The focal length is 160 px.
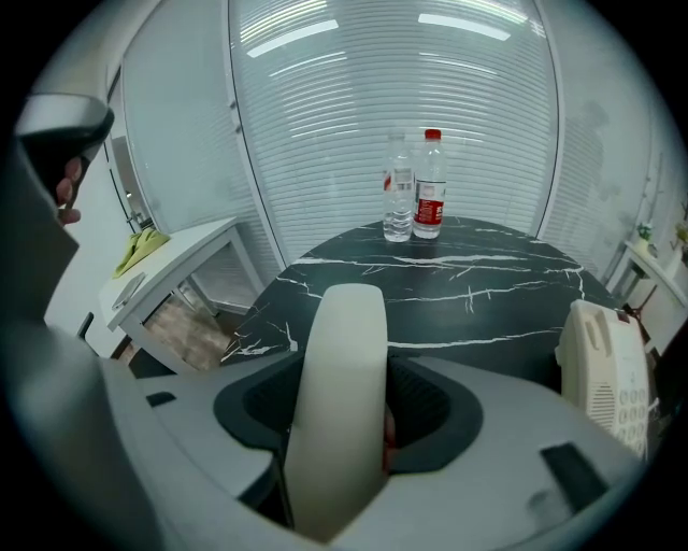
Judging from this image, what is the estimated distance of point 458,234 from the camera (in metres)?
0.35

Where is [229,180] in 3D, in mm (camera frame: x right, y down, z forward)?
(-472, -377, 528)

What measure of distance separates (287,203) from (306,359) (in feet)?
1.98

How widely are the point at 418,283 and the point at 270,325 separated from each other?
0.22 metres

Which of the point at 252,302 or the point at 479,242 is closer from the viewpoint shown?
the point at 479,242

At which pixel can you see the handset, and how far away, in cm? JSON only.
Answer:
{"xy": [341, 397], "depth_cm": 8.4}

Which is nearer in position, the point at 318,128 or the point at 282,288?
the point at 282,288

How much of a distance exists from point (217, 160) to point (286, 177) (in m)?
0.33

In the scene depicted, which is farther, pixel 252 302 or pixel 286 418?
pixel 252 302

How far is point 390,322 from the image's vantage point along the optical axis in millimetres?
184

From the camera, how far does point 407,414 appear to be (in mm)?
72

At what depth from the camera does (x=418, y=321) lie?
0.590ft

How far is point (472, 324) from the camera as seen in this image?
16.1 centimetres

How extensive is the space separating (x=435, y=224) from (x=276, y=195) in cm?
55.0

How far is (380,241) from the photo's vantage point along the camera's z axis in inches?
13.88

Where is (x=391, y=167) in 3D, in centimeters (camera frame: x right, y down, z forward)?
(8.5, -18.9, 25.6)

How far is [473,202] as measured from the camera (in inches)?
17.00

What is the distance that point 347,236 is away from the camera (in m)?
0.40
